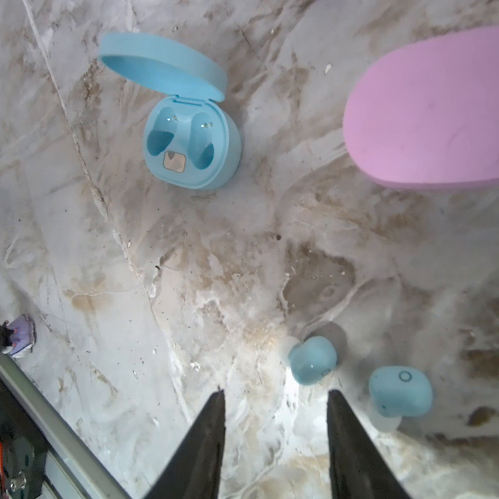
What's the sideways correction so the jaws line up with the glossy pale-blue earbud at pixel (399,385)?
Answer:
4.8 cm to the right, more or less.
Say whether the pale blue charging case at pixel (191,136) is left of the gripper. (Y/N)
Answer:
Y
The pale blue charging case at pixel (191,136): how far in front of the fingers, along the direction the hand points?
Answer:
Around 8.5 cm to go.
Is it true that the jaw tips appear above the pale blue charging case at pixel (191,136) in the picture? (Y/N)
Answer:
N.
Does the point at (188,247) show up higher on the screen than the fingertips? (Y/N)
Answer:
Y.
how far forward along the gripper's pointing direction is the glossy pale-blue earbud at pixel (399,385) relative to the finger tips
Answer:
1.0 cm more.
